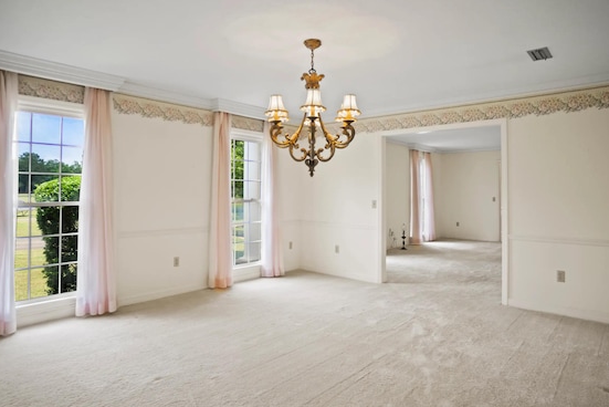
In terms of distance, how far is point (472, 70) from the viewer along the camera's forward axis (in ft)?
13.7

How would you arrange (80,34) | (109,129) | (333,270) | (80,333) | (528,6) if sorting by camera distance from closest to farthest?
(528,6)
(80,34)
(80,333)
(109,129)
(333,270)

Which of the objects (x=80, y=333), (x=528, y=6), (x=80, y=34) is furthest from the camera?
(x=80, y=333)

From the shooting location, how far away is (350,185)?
6.60 metres

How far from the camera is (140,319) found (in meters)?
4.40

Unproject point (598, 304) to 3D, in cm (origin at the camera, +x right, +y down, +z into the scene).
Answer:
(329, 113, 439)

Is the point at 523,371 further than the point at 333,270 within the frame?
No

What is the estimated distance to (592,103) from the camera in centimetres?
442

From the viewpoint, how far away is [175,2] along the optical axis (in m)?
2.74

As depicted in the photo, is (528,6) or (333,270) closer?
(528,6)

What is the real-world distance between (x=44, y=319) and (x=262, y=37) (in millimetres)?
3737

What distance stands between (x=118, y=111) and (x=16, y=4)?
2.05 meters

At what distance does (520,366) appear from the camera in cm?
322

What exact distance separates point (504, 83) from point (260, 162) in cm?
376

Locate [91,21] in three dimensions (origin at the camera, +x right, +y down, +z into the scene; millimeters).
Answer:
(-1643, -1400, 3074)

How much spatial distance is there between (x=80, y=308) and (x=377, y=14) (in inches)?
168

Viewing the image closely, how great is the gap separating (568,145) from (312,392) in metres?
4.03

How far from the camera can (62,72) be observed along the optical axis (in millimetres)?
4197

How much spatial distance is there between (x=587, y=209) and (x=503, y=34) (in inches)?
97.0

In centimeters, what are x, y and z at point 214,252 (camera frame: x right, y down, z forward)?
(-130, 72, 574)

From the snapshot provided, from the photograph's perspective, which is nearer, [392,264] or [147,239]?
[147,239]

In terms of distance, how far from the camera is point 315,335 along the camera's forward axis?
3905 millimetres

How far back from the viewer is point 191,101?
5514 mm
